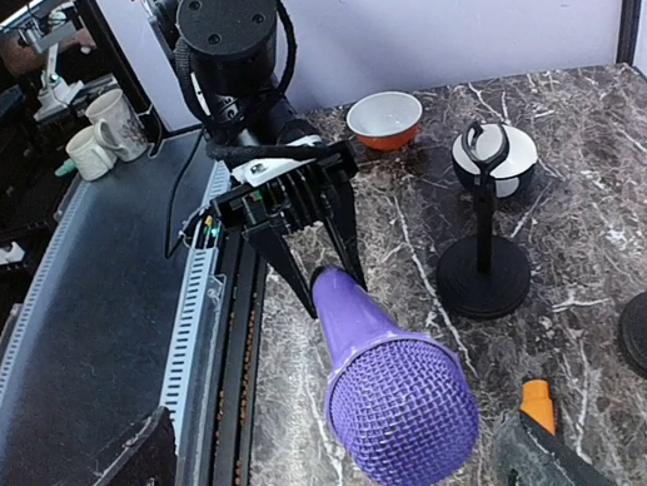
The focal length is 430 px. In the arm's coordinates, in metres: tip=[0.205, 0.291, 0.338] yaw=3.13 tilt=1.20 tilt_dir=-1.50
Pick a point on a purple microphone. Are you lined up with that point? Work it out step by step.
Purple microphone: pixel (401, 408)
Spot straight below the gripper: (351, 456)
Offset right in the picture ≈ 0.015 m
Offset up in the picture ≈ 0.011 m
Picture right, in the arm's axes = (cos(yaw), sin(yaw)) = (cos(3.13), sin(3.13)) = (-1.000, 0.012)
Picture up, in the arm's axes = (-sin(yaw), cos(yaw)) = (-0.012, -1.000)
Move = offset right × picture right + offset up × picture up = 0.015 × (-1.000, 0.012) + 0.011 × (-0.012, -1.000) = (-0.015, -0.011) m
New position = tip + move = (0.205, 0.291) + (-0.015, -0.011) = (0.190, 0.280) m
Distance to move = √((-0.015)² + (-0.011)²) = 0.019 m
Lined up (within 0.02 m)? 0.019 < 0.02, so yes
